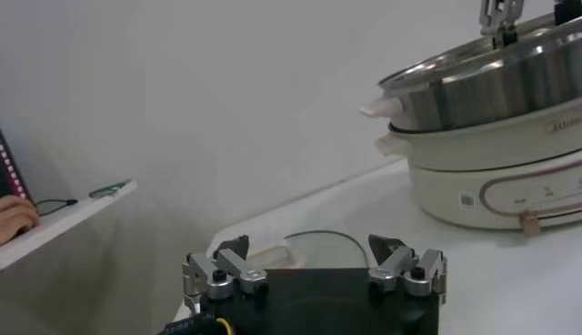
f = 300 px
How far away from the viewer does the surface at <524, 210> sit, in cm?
33.4 centimetres
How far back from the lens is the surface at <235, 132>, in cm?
74.2 centimetres
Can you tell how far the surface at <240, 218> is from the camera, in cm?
79.8 centimetres
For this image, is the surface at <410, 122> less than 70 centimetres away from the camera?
yes
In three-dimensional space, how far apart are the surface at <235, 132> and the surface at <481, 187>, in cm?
54.9 centimetres
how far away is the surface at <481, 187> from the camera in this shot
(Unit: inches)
13.8 inches
